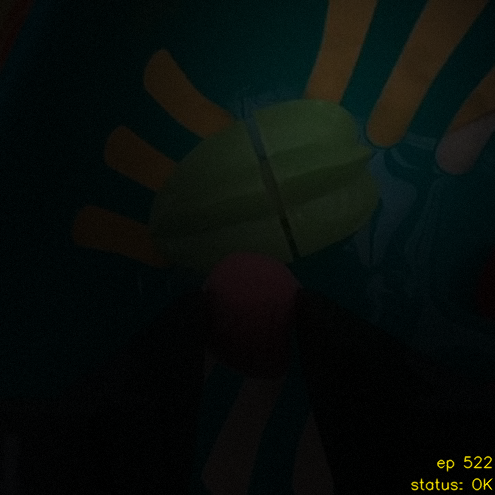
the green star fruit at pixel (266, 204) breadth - 50 mm
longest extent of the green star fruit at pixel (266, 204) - 78 mm
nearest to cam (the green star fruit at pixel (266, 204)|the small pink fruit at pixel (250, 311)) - the small pink fruit
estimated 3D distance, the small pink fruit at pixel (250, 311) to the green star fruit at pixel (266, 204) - 48 mm
